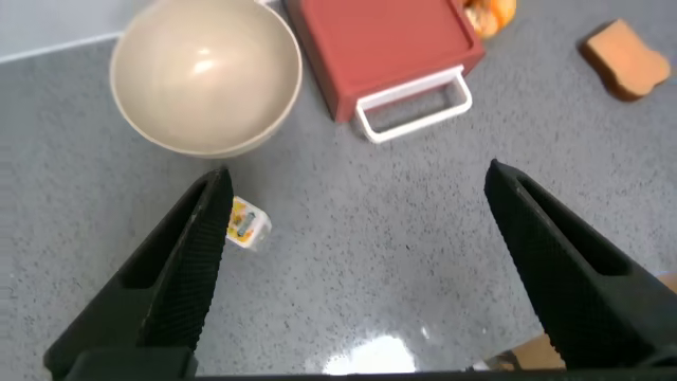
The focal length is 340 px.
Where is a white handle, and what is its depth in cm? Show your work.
Position in the image: (450, 75)
Edges: (359, 124), (468, 87)
Size in the image = sqrt((468 - 359)^2 + (124 - 87)^2) = 115 px
Real size: about 15.2 cm
Distance from the camera = focal length * real size / size in the image = 340 * 15.2 / 115 = 44.9 cm
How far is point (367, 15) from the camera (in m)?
0.422
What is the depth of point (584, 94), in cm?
50.7
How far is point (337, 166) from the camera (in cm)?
45.0
